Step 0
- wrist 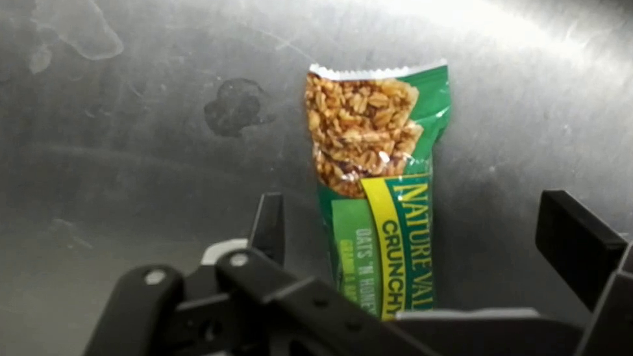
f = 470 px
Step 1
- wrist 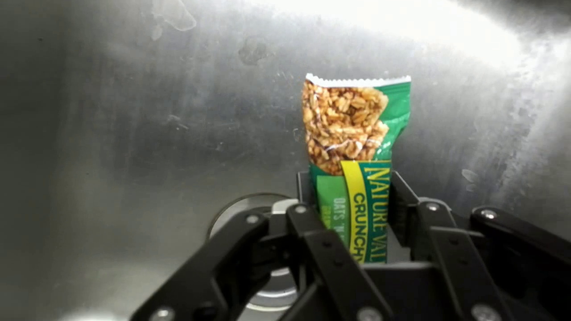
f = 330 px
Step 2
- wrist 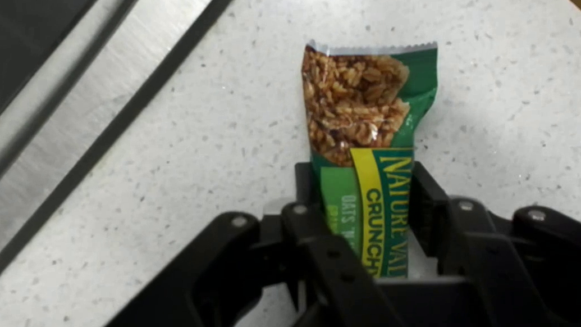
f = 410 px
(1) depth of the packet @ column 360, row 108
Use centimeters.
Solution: Approximately 15.7 centimetres
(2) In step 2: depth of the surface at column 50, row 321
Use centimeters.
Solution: Approximately 19.6 centimetres
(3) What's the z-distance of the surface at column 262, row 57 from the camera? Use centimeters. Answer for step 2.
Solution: Approximately 17.8 centimetres
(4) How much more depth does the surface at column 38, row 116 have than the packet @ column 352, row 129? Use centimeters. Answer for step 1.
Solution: Approximately 11.4 centimetres
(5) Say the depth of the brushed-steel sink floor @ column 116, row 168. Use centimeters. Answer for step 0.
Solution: Approximately 18.4 centimetres
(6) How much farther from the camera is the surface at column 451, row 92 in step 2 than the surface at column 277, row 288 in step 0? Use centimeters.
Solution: 7.4 centimetres
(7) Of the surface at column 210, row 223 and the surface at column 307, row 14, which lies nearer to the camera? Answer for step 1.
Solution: The surface at column 307, row 14
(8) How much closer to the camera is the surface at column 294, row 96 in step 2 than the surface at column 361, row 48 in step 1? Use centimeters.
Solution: 6.2 centimetres
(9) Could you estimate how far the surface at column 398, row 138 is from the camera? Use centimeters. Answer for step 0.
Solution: Approximately 16.5 centimetres
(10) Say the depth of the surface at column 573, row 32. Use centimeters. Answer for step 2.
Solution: Approximately 17.0 centimetres
